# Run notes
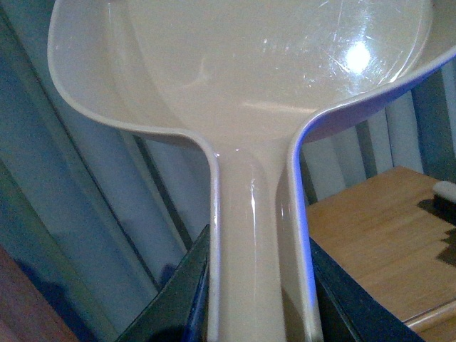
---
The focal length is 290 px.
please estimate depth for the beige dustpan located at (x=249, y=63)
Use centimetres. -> about 17.5 cm
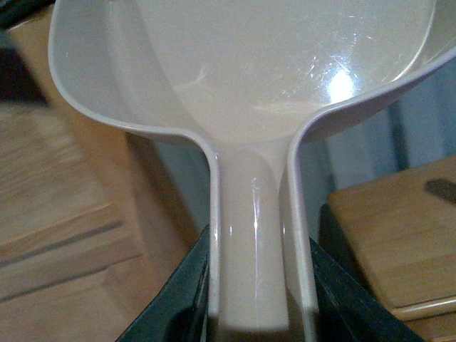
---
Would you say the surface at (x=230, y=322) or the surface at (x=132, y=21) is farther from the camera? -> the surface at (x=132, y=21)
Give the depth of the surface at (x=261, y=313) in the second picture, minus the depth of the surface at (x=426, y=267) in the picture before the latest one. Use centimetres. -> -41.2 cm
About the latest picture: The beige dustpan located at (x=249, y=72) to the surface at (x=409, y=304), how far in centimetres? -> about 46.1 cm
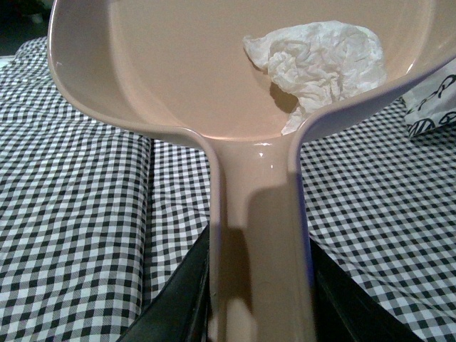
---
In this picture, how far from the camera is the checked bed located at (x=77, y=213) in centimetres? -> about 45.1 cm
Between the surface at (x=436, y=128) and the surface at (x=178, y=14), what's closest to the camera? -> the surface at (x=178, y=14)
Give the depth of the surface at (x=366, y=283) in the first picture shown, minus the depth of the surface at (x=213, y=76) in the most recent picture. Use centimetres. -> 33.1 cm
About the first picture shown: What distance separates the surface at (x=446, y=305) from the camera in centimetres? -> about 42.0 cm
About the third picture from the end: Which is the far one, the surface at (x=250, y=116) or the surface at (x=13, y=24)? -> the surface at (x=13, y=24)
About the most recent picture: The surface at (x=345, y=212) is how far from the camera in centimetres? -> about 52.8 cm
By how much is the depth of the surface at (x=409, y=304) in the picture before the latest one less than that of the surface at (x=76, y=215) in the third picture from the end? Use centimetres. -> 25.4 cm
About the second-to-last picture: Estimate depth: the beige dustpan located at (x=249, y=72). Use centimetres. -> about 17.7 cm
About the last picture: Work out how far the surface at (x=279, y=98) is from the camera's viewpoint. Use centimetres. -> about 15.4 cm
